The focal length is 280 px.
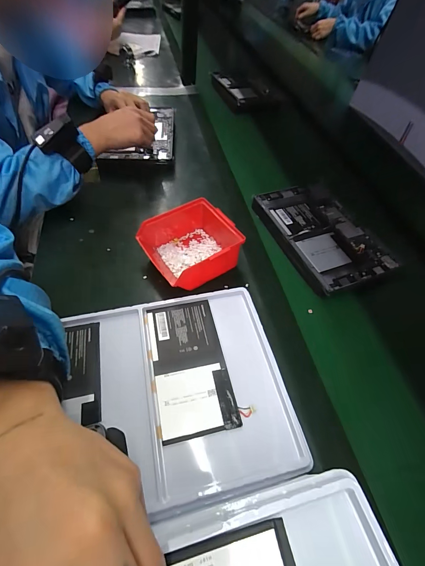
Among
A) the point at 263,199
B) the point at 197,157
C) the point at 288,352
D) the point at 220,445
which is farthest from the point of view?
the point at 197,157

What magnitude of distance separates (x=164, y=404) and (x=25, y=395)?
0.596 feet

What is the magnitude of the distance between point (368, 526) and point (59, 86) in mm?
1050

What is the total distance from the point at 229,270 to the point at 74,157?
35.0cm

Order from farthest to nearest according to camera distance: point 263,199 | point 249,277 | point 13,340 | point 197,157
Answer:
point 197,157, point 263,199, point 249,277, point 13,340

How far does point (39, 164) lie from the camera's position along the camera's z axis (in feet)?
1.595

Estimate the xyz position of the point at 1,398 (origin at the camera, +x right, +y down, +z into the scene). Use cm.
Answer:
(-13.2, 7.2, 17.5)

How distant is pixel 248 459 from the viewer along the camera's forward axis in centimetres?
30.2

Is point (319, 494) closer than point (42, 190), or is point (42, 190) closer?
point (319, 494)

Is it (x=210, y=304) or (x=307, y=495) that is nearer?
(x=307, y=495)

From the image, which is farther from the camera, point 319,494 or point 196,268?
point 196,268

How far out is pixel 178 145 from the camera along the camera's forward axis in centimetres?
71.5

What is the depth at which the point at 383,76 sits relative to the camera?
24.48 inches

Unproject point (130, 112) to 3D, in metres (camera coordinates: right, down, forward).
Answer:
(-0.160, -0.333, 0.556)

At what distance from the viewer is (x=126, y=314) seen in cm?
40.0

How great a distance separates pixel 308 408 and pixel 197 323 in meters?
0.178

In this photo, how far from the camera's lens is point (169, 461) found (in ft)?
0.988

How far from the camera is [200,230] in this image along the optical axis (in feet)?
1.720

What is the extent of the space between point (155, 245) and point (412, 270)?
46.2 centimetres

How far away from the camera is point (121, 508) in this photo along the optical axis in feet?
0.421

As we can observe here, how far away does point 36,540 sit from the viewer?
0.110 metres

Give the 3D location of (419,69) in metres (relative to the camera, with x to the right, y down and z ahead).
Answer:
(0.417, -0.431, 0.574)

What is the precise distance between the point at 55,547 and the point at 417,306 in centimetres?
58.7
